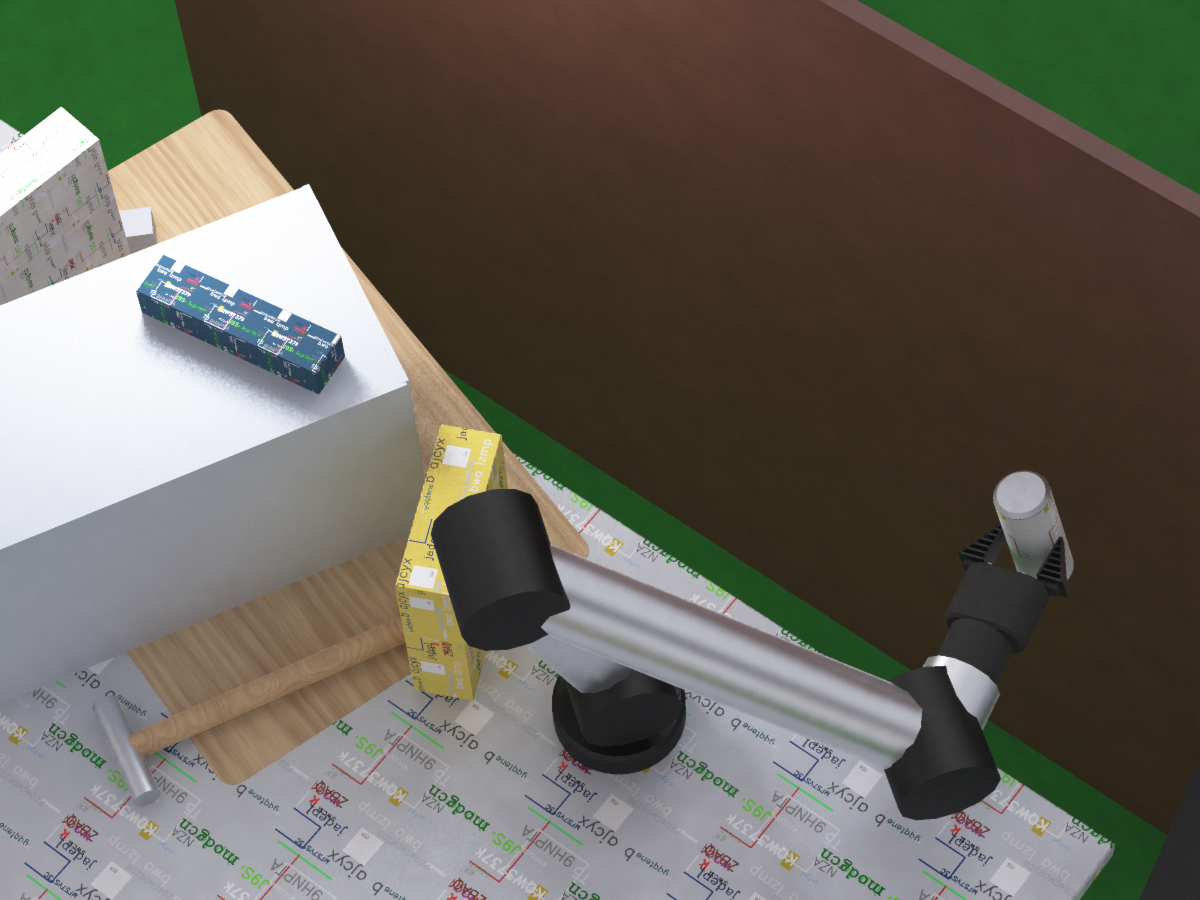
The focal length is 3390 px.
[request] Distance from camera to the box at pixel (241, 324): does it exceed 4 ft? Answer in JSON.
[reply] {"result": true}
[request] what depth is the hammer at pixel (227, 706) at
I need it in feet. Answer in JSON.
[reply] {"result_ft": 10.5}
[request] What is the depth value of the surface at (981, 559) in feet? Answer in JSON.
[reply] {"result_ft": 10.3}
[request] How far away from the viewer does the cube at pixel (139, 228) sit in feet? Answer in JSON.
[reply] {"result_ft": 11.4}
[request] Give me the depth of the surface at (570, 718). I need it in feet. Answer in JSON.
[reply] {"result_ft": 10.4}
